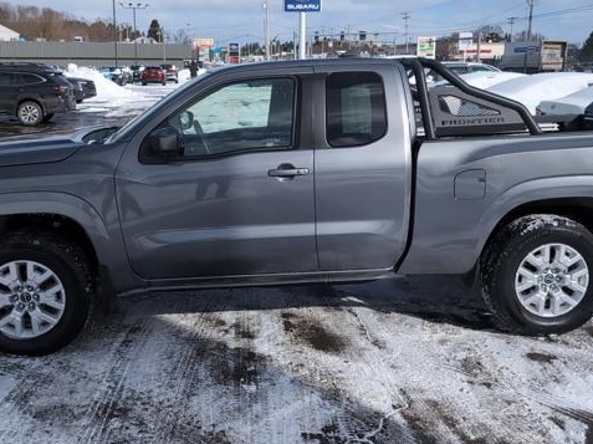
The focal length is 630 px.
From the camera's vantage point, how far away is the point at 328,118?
158 inches

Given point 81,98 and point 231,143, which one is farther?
point 81,98

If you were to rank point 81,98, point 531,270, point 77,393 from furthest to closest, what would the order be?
1. point 81,98
2. point 531,270
3. point 77,393

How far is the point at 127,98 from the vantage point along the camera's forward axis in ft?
107

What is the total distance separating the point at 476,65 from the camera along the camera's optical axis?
28080 mm

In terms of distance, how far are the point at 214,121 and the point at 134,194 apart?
0.80 m

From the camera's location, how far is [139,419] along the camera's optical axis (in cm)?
332

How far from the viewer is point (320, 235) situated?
4.01 meters

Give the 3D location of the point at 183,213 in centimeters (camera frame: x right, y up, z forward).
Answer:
(-70, 5, 388)

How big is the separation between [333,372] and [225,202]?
1.21 metres

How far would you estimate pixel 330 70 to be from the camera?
13.4 feet

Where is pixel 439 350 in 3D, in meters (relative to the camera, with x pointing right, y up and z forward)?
(0.91, -0.82, 4.14)

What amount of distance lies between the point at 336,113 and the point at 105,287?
1844mm

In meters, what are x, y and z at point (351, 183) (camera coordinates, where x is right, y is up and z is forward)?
(0.34, 0.24, 3.96)

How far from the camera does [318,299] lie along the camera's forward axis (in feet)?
16.4

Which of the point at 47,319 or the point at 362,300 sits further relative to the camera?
the point at 362,300

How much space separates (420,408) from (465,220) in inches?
50.2

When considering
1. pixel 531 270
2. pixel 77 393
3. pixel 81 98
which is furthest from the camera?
pixel 81 98

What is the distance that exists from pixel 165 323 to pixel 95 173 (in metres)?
1.27

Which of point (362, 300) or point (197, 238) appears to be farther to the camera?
point (362, 300)

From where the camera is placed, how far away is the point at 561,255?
13.9 ft

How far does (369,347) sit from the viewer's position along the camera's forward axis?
13.6ft

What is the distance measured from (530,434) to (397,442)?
2.24ft
